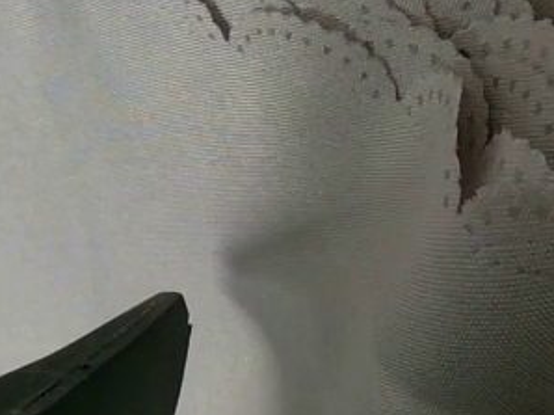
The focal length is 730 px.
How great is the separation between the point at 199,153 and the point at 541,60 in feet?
0.230

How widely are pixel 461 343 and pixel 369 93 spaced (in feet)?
0.127

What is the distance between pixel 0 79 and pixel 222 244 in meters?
0.060

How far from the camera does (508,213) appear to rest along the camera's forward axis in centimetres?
8.0

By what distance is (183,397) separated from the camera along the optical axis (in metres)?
0.192

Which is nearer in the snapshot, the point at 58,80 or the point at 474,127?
the point at 474,127

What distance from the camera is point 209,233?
0.151 metres

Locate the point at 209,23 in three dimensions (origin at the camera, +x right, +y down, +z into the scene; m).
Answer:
(-0.010, -0.029, 0.118)

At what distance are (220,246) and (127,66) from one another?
40 mm

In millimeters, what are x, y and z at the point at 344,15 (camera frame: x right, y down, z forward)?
(10, -27, 103)

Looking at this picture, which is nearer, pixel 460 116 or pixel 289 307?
pixel 460 116

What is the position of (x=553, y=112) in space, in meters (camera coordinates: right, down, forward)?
(0.034, -0.012, 0.086)

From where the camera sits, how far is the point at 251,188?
0.444 ft

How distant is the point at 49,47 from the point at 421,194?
0.278 feet

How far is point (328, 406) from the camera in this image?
14.8 cm

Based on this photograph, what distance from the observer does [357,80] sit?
108 mm

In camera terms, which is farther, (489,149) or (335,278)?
(335,278)

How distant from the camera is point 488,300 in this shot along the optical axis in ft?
0.286

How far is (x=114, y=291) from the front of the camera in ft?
0.603

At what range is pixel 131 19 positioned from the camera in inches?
5.03

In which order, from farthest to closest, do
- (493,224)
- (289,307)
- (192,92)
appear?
(289,307)
(192,92)
(493,224)

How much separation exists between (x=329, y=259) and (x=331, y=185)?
17mm

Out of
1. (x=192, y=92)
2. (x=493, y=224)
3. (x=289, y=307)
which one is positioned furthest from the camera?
(x=289, y=307)
